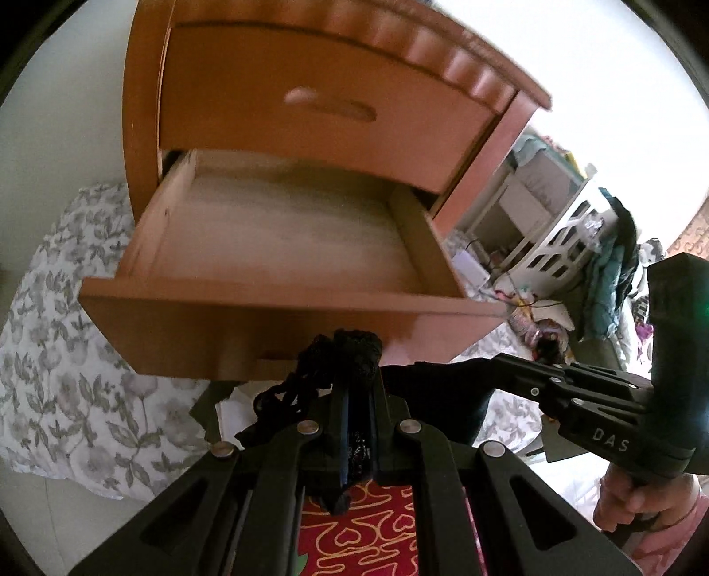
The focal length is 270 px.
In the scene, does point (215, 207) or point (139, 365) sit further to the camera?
point (215, 207)

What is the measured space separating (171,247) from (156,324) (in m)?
0.15

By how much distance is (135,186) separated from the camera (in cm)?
22.4

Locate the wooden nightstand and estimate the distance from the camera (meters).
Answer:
(309, 89), 0.204 meters

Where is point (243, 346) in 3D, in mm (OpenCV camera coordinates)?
(-86, 33, 200)

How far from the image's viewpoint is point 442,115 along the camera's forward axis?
24.4 centimetres

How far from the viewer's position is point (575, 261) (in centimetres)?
71.9

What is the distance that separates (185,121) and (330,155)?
170 mm

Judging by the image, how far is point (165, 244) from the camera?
0.25 meters

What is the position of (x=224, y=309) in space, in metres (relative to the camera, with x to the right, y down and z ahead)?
(-0.080, 0.003, 0.156)

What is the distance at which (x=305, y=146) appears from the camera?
26.1cm

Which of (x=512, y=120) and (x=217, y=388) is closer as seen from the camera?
(x=512, y=120)

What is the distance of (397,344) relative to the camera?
24.9 cm

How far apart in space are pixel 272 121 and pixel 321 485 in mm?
299

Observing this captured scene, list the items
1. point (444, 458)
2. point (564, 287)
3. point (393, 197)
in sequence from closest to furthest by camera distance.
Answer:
point (444, 458) → point (393, 197) → point (564, 287)

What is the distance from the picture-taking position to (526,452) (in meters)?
0.96

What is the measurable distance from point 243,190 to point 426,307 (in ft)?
1.03

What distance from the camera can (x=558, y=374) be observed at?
13.0 cm
